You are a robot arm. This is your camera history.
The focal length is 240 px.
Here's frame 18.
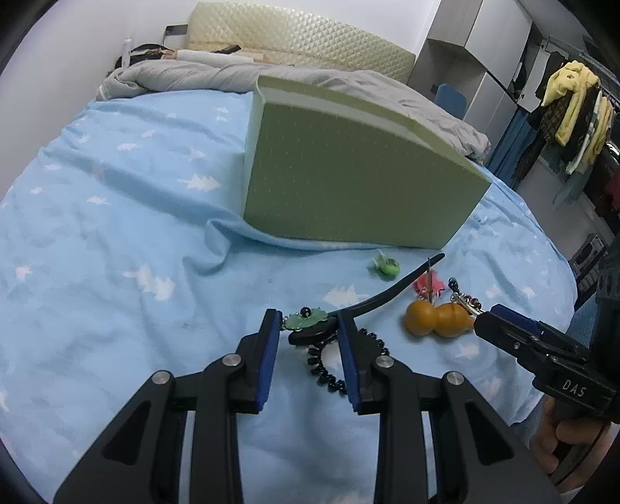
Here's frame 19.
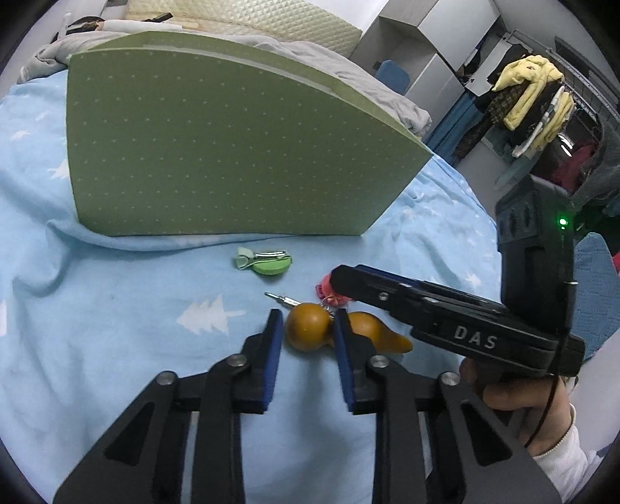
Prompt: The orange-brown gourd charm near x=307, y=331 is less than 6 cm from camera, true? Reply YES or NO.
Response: NO.

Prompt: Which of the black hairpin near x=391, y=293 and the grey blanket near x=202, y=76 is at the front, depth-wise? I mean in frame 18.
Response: The black hairpin.

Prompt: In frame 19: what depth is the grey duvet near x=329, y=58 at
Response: 90.8 cm.

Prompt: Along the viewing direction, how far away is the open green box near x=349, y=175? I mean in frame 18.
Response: 16.5 cm.

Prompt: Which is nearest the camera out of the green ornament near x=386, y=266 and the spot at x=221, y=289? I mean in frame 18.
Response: The spot at x=221, y=289.

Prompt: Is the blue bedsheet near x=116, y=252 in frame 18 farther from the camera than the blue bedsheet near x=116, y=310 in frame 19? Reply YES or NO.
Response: YES.

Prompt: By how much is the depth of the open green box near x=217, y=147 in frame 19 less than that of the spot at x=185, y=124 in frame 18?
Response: 20.0 cm.

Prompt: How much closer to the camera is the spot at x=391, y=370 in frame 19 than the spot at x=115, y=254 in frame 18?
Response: 6.6 cm.

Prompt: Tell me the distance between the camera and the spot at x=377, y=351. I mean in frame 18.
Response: 8.3 cm.

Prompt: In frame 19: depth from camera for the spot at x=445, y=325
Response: 9.3 cm.

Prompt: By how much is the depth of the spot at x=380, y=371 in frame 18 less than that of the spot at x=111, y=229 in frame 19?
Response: 3.4 cm.

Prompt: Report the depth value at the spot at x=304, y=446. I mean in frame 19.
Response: 9.2 cm.

